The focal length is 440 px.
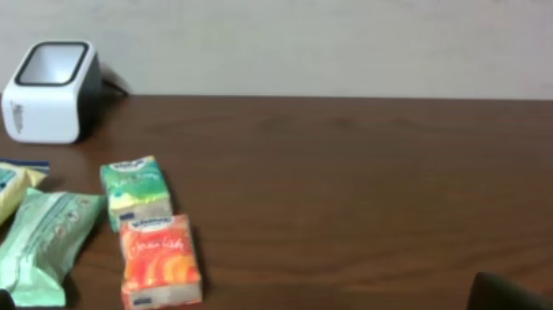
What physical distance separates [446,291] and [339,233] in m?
0.090

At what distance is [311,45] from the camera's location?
58.1cm

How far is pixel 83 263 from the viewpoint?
0.327m

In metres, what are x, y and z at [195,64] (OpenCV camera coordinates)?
(-0.110, -0.122, 0.590)

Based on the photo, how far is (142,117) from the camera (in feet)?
1.797

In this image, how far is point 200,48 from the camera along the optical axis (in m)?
0.579

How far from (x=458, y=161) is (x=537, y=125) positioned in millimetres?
149

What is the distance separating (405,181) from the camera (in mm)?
445

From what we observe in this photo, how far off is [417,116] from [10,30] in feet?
1.786

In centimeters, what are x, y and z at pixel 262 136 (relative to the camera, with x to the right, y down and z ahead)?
(-1.8, -2.1, 51.4)

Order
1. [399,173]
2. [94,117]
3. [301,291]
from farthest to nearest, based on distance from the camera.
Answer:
[94,117] → [399,173] → [301,291]

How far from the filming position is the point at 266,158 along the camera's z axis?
0.471 metres

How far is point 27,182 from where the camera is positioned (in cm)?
37.1

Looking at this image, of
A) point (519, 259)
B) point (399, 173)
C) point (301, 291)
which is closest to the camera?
point (301, 291)

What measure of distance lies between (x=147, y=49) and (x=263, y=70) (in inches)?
6.19

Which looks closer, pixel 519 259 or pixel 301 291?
pixel 301 291

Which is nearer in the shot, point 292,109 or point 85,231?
point 85,231

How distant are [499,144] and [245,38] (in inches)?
12.74

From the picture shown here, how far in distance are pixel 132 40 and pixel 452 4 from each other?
0.405 m

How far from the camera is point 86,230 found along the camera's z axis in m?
0.337

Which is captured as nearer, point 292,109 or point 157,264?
point 157,264

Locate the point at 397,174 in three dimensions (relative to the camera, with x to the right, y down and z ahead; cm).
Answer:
(11.8, 2.0, 45.4)

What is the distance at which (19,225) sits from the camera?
30.7 cm
